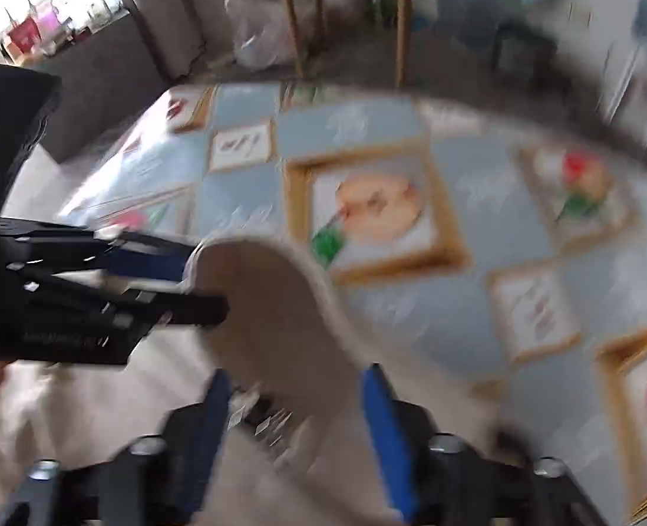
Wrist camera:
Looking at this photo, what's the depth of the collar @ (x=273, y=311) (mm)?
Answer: 193 mm
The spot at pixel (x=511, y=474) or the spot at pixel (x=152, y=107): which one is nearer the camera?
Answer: the spot at pixel (x=511, y=474)
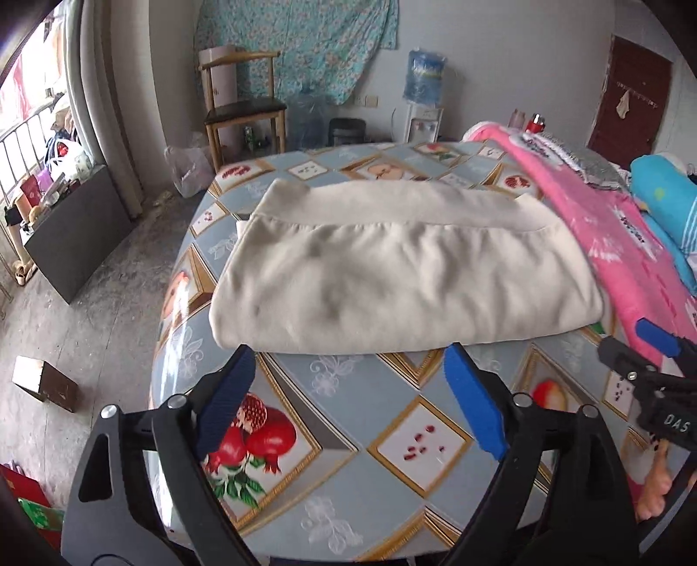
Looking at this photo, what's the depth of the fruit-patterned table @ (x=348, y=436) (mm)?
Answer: 189 mm
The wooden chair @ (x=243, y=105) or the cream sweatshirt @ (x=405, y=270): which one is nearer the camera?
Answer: the cream sweatshirt
